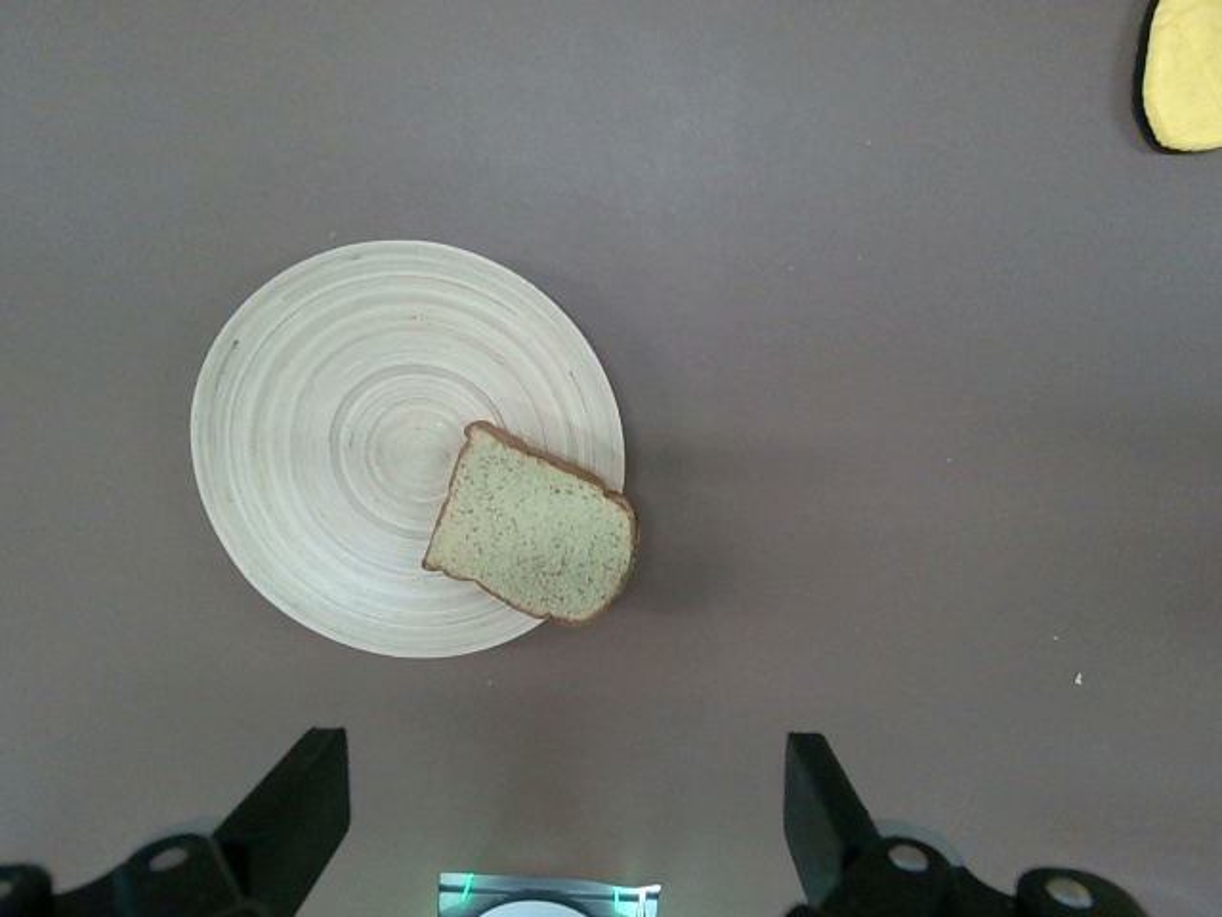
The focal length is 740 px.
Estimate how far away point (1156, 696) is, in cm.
60.7
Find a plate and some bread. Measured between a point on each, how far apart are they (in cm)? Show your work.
Plate: pixel (344, 419), depth ~ 53.1 cm
Bread: pixel (533, 524), depth ~ 51.5 cm
Offset in the image plane ~ 15.6 cm
Depth offset = 53.1 - 51.5 = 1.6 cm
Straight-line distance = sqrt(offset in the image plane**2 + depth offset**2) = sqrt(15.6**2 + 1.6**2) = 15.7 cm
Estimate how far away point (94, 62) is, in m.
0.478
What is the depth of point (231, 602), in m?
0.578
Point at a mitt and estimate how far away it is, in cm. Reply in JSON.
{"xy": [1184, 67], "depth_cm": 48.2}
